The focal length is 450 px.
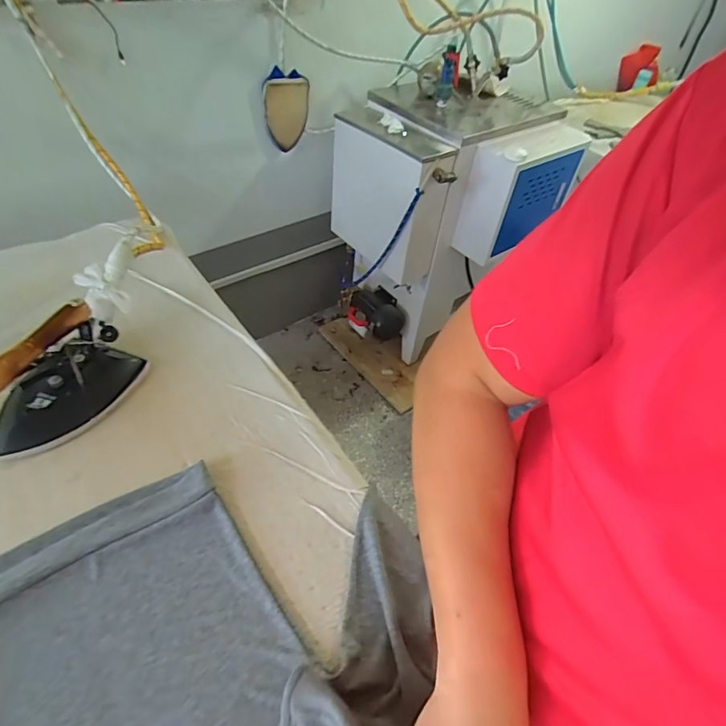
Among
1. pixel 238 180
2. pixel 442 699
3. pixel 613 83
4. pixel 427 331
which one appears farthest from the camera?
pixel 613 83

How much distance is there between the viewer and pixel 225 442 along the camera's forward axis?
597 mm

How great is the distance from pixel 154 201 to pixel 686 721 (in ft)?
4.57

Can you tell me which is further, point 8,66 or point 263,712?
point 8,66

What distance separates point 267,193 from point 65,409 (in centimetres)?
91.4

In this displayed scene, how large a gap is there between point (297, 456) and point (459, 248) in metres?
0.92

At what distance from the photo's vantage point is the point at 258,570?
48.2 cm

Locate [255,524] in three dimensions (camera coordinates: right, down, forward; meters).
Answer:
(-0.124, 0.188, 0.524)

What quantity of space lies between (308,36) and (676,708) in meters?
1.01

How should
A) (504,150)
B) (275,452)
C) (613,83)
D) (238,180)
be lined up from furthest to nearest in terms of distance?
(613,83), (238,180), (504,150), (275,452)

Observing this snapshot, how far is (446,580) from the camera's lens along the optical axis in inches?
12.65

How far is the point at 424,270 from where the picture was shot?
52.13 inches

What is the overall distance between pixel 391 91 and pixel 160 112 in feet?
1.79

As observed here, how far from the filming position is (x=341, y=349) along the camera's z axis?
166.8 centimetres

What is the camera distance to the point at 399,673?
42.9 centimetres

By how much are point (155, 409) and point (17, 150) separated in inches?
29.04

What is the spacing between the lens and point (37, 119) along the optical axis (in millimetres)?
870

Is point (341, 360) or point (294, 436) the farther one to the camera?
point (341, 360)

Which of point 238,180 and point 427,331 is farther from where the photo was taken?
point 427,331

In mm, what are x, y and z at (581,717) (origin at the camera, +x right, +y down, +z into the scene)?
(134, 218, 277)

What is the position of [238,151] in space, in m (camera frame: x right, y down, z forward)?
(-0.315, -0.534, 1.139)

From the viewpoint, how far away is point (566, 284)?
278 mm

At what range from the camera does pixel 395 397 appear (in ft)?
5.32
